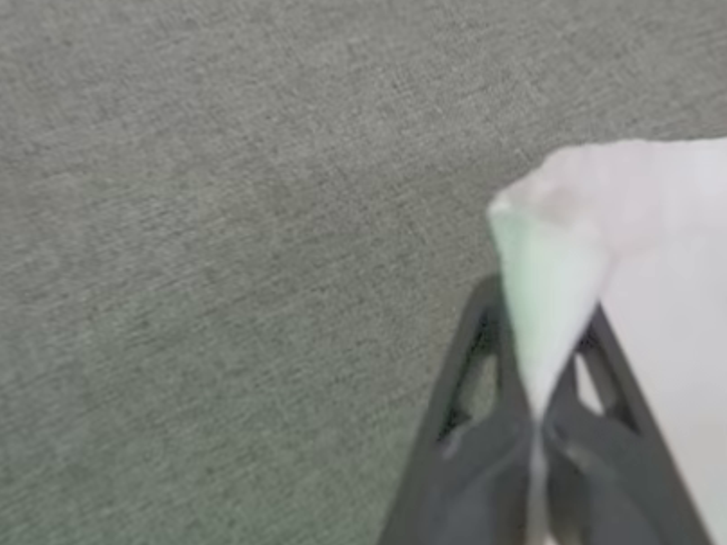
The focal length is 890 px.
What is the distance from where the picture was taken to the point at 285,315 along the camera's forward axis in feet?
0.65

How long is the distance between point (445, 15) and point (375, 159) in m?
0.05

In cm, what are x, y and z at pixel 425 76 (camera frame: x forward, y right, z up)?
(22.3, 1.5, 5.0)

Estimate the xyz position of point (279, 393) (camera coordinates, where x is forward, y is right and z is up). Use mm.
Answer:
(192, -16, -24)

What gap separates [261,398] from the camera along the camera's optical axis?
0.19 m

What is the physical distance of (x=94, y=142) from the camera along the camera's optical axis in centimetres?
21.4

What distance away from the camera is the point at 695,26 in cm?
23.2

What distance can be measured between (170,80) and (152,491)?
0.311ft

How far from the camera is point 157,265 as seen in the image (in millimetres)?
203

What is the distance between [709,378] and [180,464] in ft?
0.34

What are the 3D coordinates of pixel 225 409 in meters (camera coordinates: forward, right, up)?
(0.191, -0.027, -0.026)

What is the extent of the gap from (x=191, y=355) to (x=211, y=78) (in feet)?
0.23

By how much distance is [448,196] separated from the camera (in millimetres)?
209

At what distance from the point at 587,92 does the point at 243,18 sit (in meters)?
0.09

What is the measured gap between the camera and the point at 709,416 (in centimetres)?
16.6

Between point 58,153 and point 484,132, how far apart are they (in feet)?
0.32

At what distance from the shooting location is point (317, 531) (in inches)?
7.16

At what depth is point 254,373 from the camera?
193 millimetres
